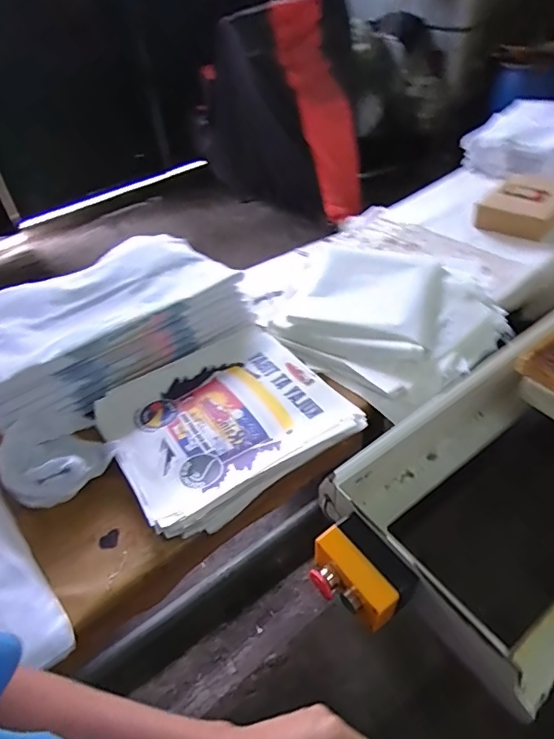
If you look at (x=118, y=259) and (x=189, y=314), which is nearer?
(x=189, y=314)

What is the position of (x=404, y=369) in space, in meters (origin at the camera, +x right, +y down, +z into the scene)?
(0.256, -0.001, 0.959)

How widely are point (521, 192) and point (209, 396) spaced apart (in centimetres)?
119.7

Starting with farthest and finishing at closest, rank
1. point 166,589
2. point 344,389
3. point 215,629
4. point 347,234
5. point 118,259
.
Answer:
point 347,234
point 215,629
point 118,259
point 344,389
point 166,589

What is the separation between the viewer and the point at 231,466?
2.630 ft

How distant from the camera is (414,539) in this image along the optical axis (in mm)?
1446

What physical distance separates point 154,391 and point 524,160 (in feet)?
5.219

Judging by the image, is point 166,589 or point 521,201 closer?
point 166,589

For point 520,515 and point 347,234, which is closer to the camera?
point 520,515

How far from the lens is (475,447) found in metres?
0.768

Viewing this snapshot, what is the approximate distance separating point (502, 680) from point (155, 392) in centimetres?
71.6

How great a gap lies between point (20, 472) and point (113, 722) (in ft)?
1.881

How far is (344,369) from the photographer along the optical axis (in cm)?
100.5

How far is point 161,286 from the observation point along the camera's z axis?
106.0 centimetres

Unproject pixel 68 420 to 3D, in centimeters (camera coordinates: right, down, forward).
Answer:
(-41.8, 10.3, 95.6)

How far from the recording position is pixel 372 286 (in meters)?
1.122

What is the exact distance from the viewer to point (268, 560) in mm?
1478

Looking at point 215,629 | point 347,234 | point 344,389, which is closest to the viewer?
point 344,389

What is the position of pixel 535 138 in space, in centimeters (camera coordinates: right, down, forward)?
(90.6, -80.8, 167.4)

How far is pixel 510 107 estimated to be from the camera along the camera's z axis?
6.094 ft

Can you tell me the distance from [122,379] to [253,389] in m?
0.286

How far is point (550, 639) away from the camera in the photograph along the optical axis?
22.11 inches

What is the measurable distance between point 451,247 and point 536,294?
32.7 cm
